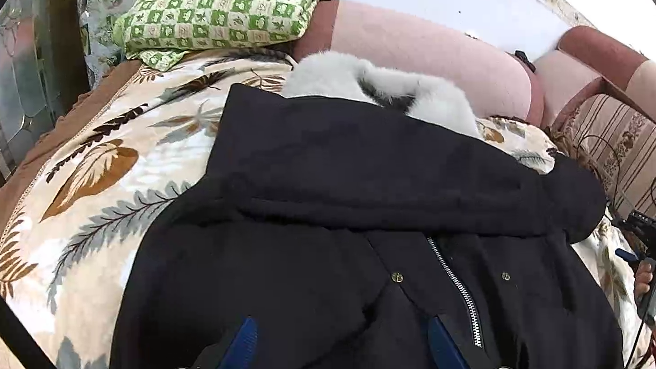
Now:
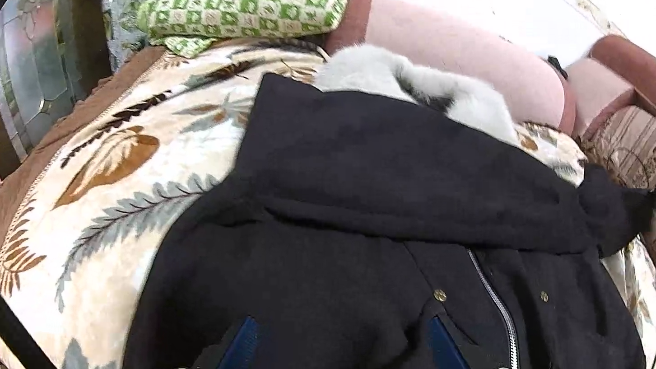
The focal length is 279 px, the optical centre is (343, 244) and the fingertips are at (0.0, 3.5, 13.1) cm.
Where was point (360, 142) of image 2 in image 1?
[325, 143]
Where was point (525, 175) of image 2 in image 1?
[487, 165]
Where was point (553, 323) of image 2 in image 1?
[517, 301]
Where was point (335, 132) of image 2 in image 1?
[301, 135]
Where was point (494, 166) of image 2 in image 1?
[456, 159]
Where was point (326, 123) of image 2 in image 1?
[293, 127]
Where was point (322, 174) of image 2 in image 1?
[289, 174]
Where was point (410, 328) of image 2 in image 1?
[369, 308]
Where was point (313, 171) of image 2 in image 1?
[278, 172]
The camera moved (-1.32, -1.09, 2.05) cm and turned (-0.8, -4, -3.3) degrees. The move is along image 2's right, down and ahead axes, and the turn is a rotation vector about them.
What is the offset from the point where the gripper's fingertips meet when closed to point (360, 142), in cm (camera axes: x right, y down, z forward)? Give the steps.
In image 1: (325, 143)
Lens distortion: too large to triangulate
Depth by eye ≈ 21.4 cm
Right of the camera ≈ 1.3 cm
Down from the camera ≈ -8.2 cm
From the fingertips = (right, down, depth) − fingertips = (1.3, -8.2, 21.4) − (0.0, 3.5, 13.1) = (1.3, -11.7, 8.3) cm
Between the fingers? no
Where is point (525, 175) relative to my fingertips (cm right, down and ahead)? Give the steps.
In image 1: (487, 165)
Lens distortion: too large to triangulate
Depth by eye ≈ 24.4 cm
Right of the camera ≈ 19.3 cm
Down from the camera ≈ -7.3 cm
From the fingertips = (right, down, depth) − fingertips = (19.3, -7.3, 24.4) − (0.0, 3.5, 13.1) = (19.3, -10.8, 11.3) cm
Between the fingers? no
